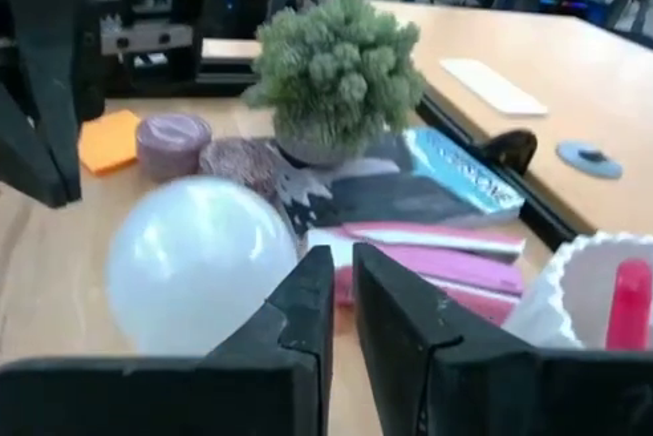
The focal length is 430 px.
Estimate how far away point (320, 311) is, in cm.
7.1
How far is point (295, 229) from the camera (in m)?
0.328
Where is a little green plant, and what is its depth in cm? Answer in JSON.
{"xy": [337, 56], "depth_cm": 30.6}
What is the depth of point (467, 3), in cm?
363.2
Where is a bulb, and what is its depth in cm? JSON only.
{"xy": [199, 263], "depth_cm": 11.5}
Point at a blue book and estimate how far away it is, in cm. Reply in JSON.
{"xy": [457, 176], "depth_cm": 41.5}
